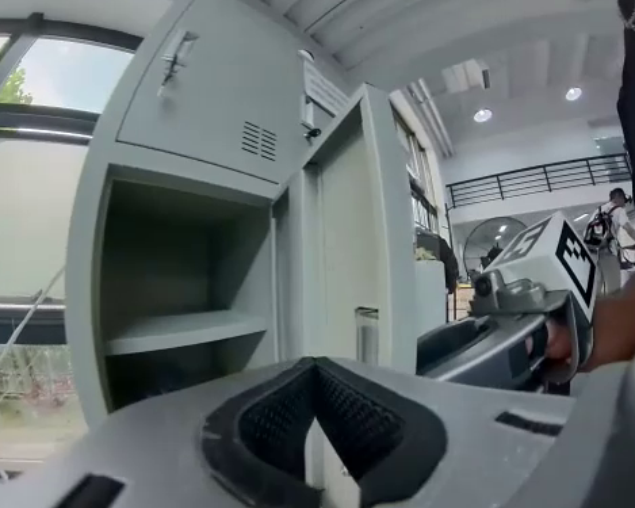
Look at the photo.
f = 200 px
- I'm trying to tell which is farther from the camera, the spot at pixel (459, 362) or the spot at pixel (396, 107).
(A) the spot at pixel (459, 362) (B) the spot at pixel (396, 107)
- B
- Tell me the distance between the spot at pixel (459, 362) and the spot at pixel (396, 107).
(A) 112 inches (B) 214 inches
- B
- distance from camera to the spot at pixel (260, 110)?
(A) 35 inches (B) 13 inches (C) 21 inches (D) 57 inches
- B
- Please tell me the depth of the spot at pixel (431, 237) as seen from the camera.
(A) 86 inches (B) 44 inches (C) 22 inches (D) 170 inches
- A
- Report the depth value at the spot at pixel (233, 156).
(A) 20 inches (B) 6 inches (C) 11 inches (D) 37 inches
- C
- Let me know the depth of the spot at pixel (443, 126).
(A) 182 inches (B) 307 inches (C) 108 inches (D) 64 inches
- A
